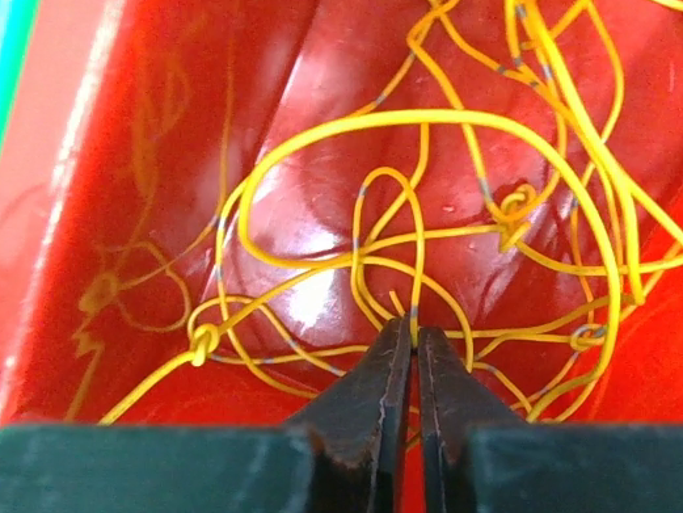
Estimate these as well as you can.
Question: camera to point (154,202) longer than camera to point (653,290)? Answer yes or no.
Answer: no

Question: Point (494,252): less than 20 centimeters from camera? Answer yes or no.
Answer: yes

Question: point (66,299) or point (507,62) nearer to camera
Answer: point (66,299)

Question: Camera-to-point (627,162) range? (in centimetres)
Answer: 13.1

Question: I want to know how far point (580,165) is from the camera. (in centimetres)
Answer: 13.0

